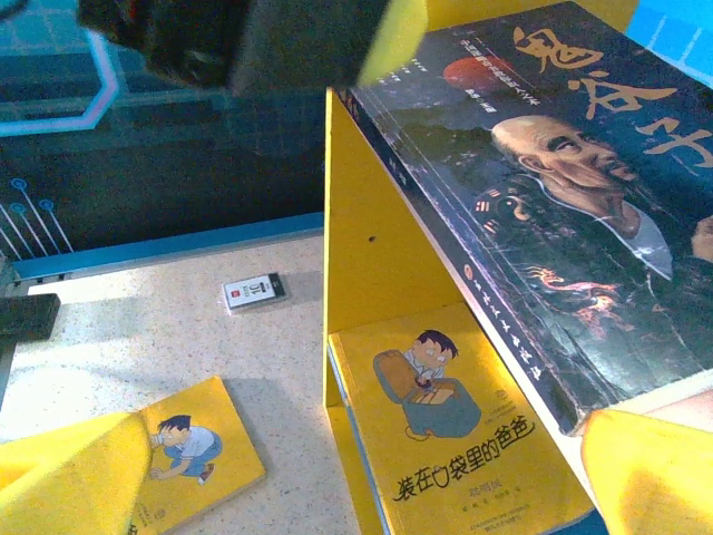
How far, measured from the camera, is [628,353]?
0.373 ft

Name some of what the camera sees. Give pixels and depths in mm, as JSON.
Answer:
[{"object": "yellow cartoon book", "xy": [457, 424], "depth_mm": 359}, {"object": "small card", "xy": [253, 292], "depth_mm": 645}, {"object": "dark portrait book", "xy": [557, 223], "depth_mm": 143}, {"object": "shelf", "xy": [368, 245], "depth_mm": 350}, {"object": "table", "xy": [134, 346], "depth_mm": 578}]

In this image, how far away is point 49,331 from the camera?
577 millimetres

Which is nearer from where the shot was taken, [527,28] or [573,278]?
[573,278]

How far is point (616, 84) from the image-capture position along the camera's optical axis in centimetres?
19.5

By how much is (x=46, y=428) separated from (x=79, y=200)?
33.3cm

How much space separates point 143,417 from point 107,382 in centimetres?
8.1

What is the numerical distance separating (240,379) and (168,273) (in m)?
0.229

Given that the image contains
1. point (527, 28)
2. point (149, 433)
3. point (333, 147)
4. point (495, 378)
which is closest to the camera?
point (527, 28)

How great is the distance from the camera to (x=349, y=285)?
1.240 feet

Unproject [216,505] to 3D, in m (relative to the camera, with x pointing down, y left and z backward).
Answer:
(0.240, 0.145, -0.444)

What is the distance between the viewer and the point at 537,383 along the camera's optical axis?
11.6 centimetres

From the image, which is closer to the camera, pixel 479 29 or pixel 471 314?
pixel 479 29

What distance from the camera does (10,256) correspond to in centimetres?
67.8

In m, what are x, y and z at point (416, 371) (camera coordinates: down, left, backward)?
(0.090, -0.052, -0.394)

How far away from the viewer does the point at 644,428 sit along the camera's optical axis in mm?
79

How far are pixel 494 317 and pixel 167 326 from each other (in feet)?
1.864

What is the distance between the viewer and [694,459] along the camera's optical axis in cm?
6.8
